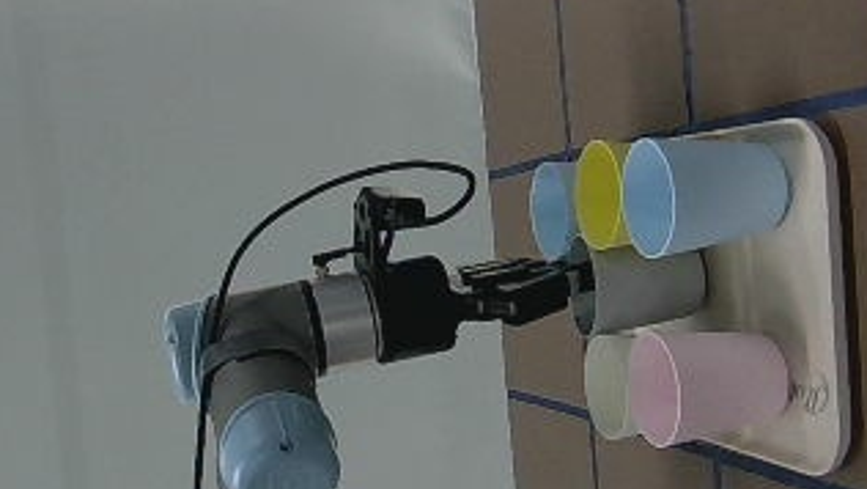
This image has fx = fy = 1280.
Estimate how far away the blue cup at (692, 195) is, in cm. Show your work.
Physical size ~ 10.0 cm
Edges: (623, 201), (788, 189)
Size in the image = sqrt((788 - 623)**2 + (201 - 189)**2) = 165 px
Depth = focal length * physical size / size in the image = 1280 * 10.0 / 165 = 77.6 cm
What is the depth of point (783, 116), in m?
0.804
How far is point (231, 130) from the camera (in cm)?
262.6
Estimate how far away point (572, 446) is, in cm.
122.9
